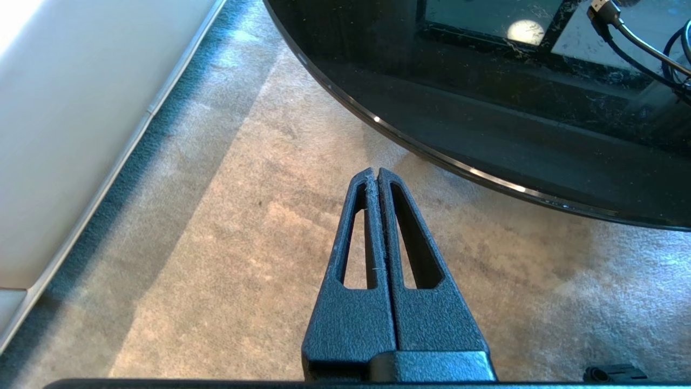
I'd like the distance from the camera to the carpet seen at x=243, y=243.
0.743 metres.
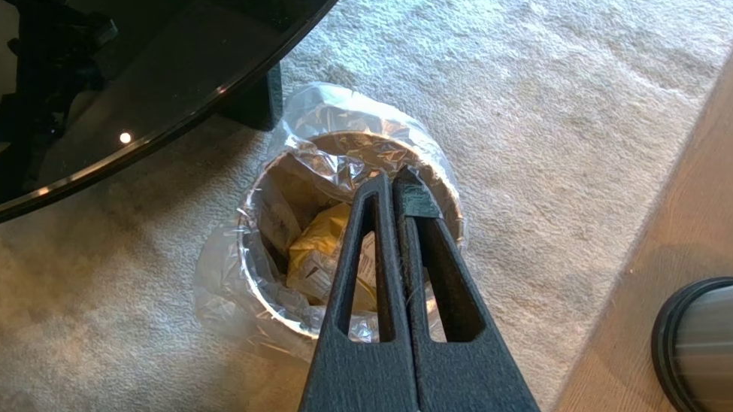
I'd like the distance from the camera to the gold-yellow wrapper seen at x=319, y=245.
0.449 metres.
